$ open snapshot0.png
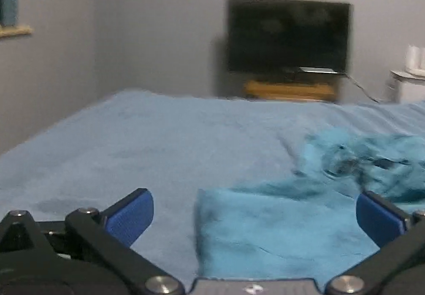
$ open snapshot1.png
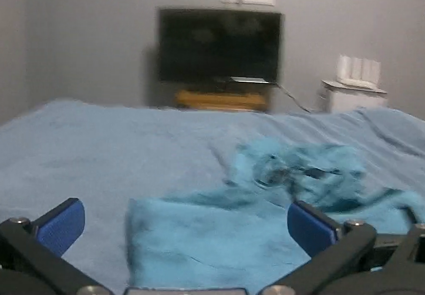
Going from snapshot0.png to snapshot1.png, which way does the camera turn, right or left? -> right
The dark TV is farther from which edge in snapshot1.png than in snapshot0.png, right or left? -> right
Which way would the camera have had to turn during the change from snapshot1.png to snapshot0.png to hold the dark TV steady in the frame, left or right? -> right
